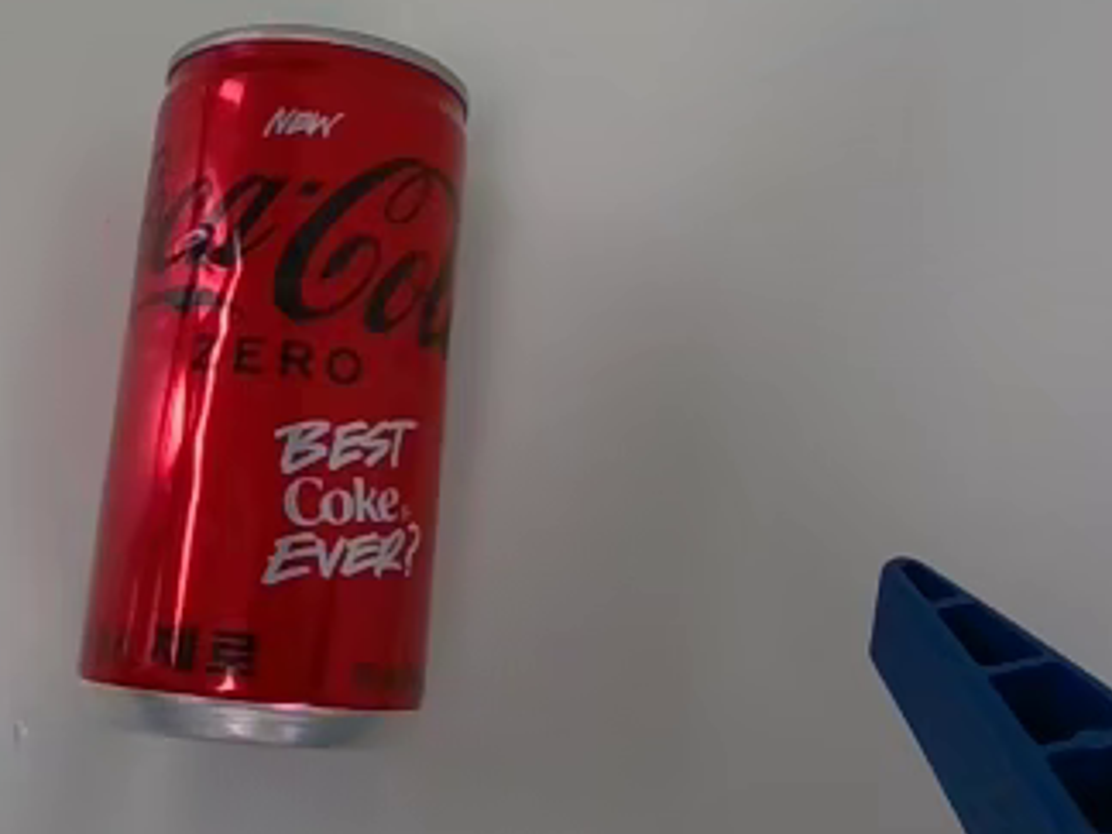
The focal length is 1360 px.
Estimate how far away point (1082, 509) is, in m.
0.263
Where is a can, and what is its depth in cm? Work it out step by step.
Position in the image: (279, 382)
Opposite edges: (246, 740), (311, 32)
Span in pixels = √((311 - 246)² + (740 - 32)²) = 711 px
Actual span ≈ 10.2 cm
Distance from the camera = focal length × actual span / span in pixels = 1360 × 10.2 / 711 = 19.5 cm
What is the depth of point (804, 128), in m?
0.275
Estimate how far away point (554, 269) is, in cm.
25.6
